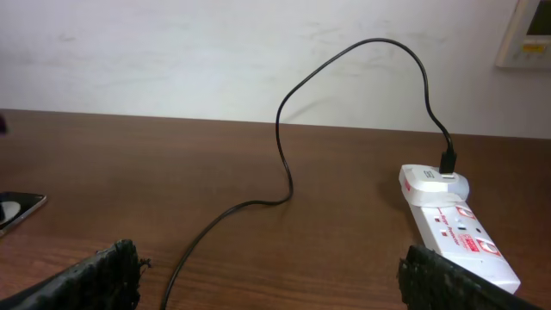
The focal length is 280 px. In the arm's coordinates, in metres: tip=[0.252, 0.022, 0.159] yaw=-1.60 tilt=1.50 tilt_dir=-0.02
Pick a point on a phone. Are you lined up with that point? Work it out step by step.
Phone: at (21, 203)
Where the gripper would land, going straight down: below the image
Gap right in the image ≈ -0.346 m
Gap up in the image ≈ 0.228 m
Image right, in the arm's axes = (cos(yaw), sin(yaw)) = (cos(-1.60), sin(-1.60)) = (-0.029, -1.000)
Image up, in the arm's axes = (-sin(yaw), cos(yaw)) = (1.000, -0.029)
Move = gap right × image right + gap up × image up = -0.346 × (-0.029, -1.000) + 0.228 × (1.000, -0.029) = (0.238, 0.339) m
Target = tip + move = (0.252, 0.022) + (0.238, 0.339) = (0.490, 0.361) m
Length of the move = √(0.238² + 0.339²) = 0.414 m
Lined up (within 0.02 m)? 0.414 ≥ 0.02, so no
